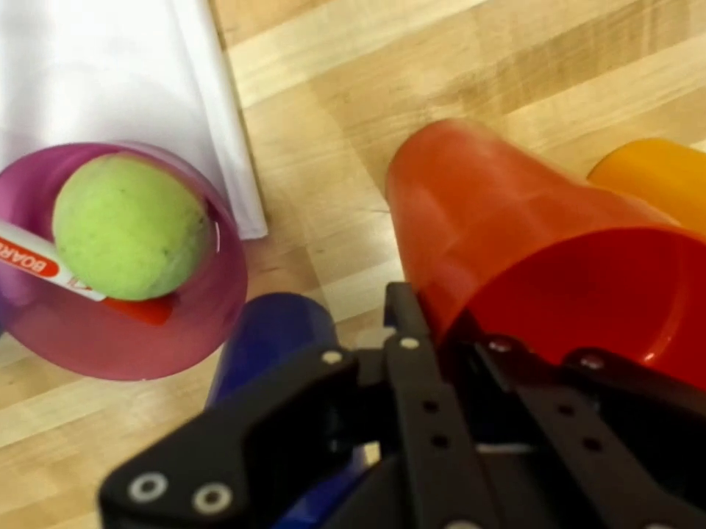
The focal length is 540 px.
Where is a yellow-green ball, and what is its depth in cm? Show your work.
Location: (132, 226)
Edges: (66, 182), (190, 275)
Span in the image = sqrt((190 - 66)**2 + (275 - 182)**2) = 155 px
True span ~ 6.0 cm
Depth = focal length * true span / span in the image = 540 * 6.0 / 155 = 20.9 cm
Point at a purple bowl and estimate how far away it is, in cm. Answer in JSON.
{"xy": [89, 339], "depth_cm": 26.9}
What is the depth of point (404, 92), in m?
0.253
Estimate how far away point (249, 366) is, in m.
0.241
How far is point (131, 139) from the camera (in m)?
0.257
